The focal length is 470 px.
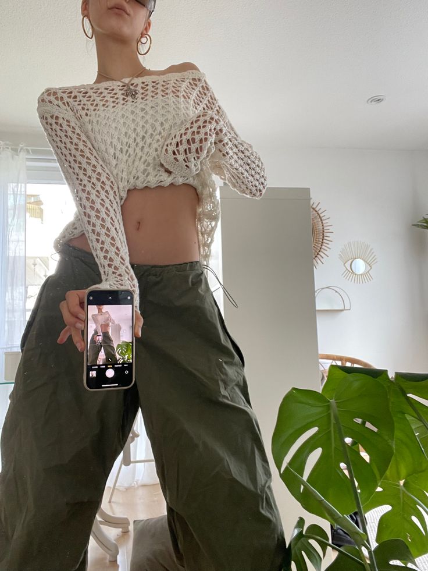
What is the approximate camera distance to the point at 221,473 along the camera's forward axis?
465mm

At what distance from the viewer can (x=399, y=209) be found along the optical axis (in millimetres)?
2760

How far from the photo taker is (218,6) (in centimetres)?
152

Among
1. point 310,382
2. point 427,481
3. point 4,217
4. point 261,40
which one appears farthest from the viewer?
point 4,217

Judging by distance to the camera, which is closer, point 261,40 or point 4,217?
point 261,40

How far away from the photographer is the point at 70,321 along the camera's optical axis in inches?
17.8

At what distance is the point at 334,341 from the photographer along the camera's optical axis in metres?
2.59

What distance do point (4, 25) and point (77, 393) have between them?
1559mm

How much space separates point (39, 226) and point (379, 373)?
1.97m

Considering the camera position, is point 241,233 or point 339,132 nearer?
point 241,233

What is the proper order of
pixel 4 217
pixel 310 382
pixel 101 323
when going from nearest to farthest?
pixel 101 323, pixel 310 382, pixel 4 217

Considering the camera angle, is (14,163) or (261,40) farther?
(14,163)

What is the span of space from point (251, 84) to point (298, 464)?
5.87ft

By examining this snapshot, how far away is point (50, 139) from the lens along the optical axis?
22.2 inches

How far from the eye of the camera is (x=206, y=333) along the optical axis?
52 cm

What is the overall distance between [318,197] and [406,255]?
63 cm

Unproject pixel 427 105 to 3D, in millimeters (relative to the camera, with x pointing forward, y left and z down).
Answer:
(2252, -1023, -860)

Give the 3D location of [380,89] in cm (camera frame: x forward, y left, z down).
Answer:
(208, -73, -86)

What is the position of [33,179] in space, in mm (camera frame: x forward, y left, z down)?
(2252, 865, -507)

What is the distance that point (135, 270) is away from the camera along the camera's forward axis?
1.73 ft

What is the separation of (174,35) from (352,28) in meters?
0.63

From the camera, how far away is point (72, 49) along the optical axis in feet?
5.54

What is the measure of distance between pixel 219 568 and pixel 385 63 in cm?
196
